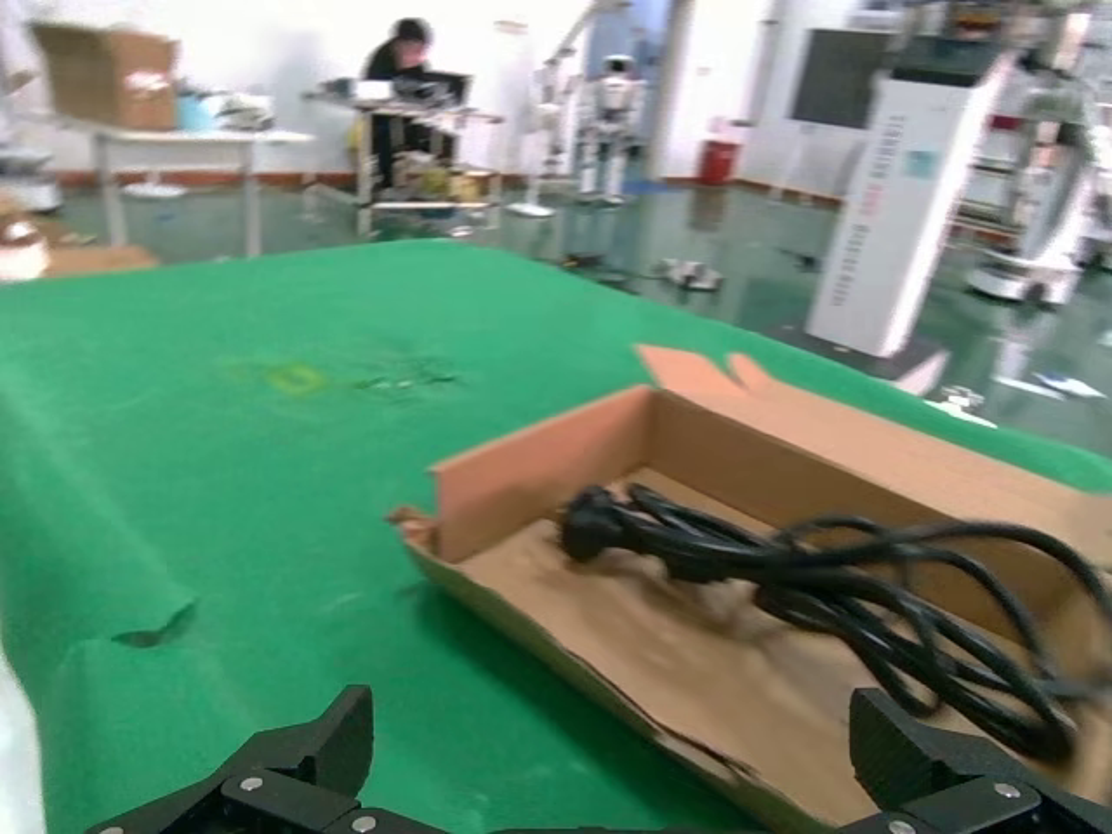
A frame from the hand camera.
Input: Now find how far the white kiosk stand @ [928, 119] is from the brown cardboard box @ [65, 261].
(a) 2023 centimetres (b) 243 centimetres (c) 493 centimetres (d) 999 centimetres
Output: b
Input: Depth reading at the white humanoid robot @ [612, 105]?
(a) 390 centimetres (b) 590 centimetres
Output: b
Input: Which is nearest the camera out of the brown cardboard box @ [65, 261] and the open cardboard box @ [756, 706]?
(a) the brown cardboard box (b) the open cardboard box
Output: b
